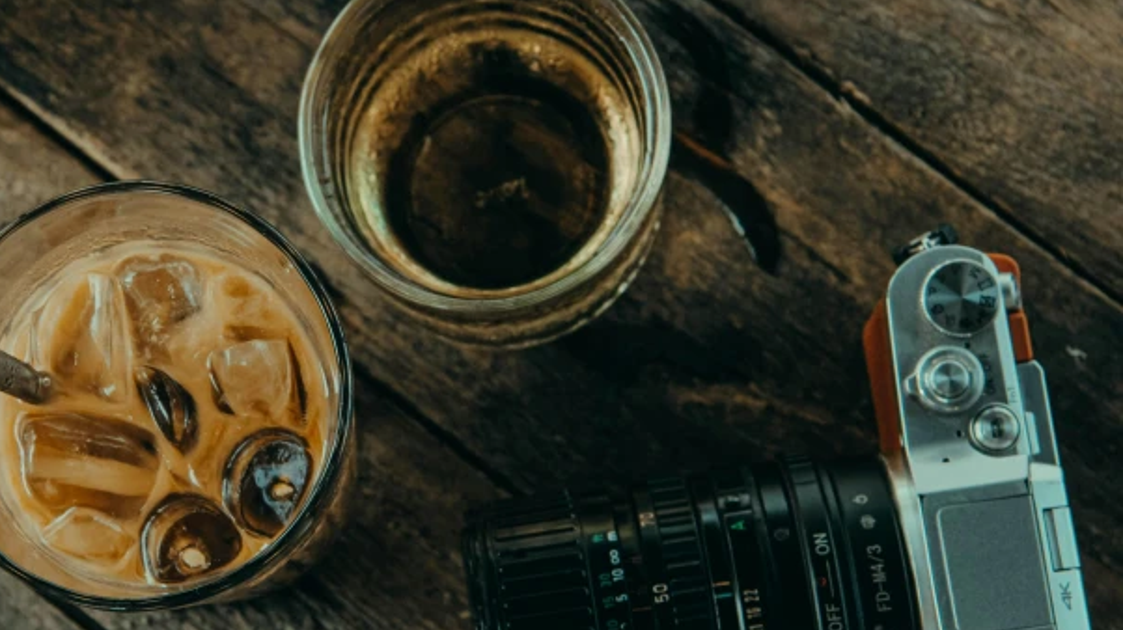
[INFO] estimated depth of the camera: 0.417 metres
